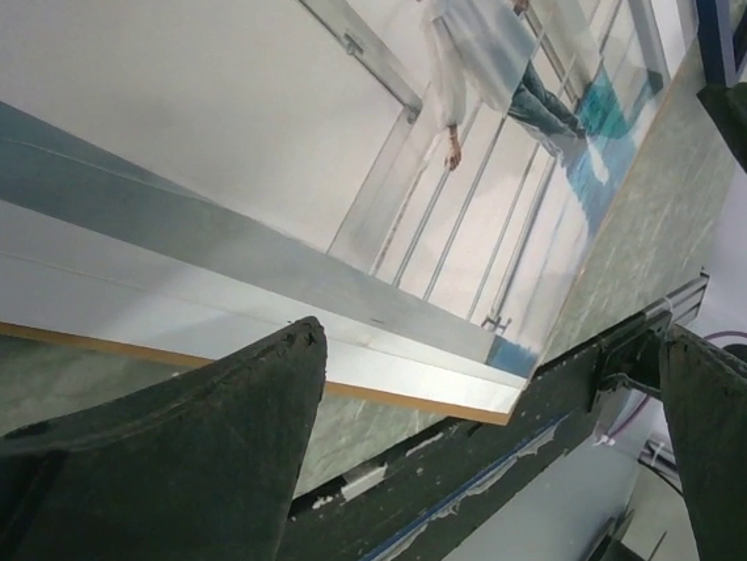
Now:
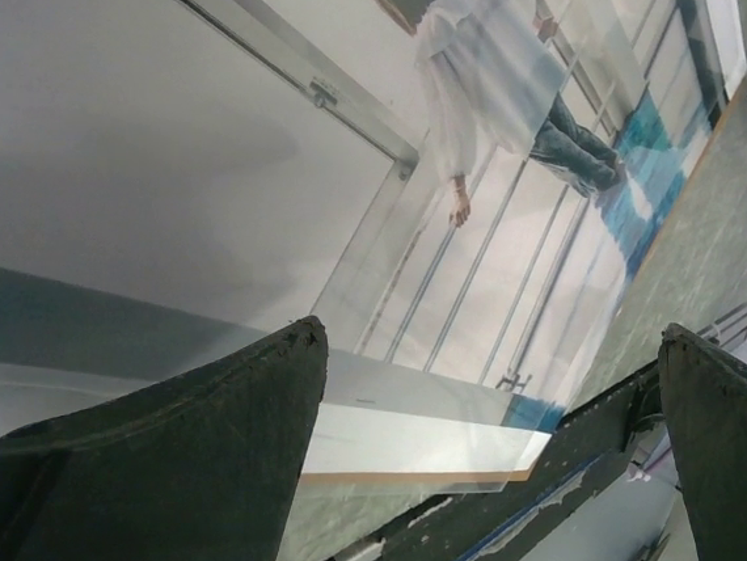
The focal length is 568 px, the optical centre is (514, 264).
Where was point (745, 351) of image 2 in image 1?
[697, 325]
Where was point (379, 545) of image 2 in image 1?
[381, 470]
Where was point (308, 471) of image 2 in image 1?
[330, 380]
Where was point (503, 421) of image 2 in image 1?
[487, 360]
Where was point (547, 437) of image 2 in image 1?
[523, 383]
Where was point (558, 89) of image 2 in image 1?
[530, 57]
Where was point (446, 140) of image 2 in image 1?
[443, 93]
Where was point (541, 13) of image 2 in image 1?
out of view
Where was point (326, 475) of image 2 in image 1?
[343, 386]
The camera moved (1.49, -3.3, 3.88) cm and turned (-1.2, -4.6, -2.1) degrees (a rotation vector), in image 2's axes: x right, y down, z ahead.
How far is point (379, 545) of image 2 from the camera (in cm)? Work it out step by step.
In image 1: (381, 470)
Lens distortion: small
Corrected for the turn = (381, 470) rotated by (1.2, 4.6, 2.1) degrees = (422, 449)
Shift in y = 449 - 545 = -96 px
Pixels from centre = 449 - 264 = 185 px
Depth = (focal length * move down - pixels from centre * move ahead) / shift = (568 * (-3.3) - 185 * 3.88) / (-96) = (-1874.4 - 717.8) / (-96) = -2592.2 / (-96) = 27.0 cm
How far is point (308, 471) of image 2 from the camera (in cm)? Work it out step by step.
In image 1: (330, 380)
Lens distortion: small
Corrected for the turn = (330, 380) rotated by (1.2, 4.6, 2.1) degrees = (376, 359)
Shift in y = 359 - 471 = -112 px
Pixels from centre = 359 - 264 = 95 px
Depth = (focal length * move down - pixels from centre * move ahead) / shift = (568 * (-3.3) - 95 * 3.88) / (-112) = (-1874.4 - 368.6) / (-112) = -2243 / (-112) = 20.0 cm
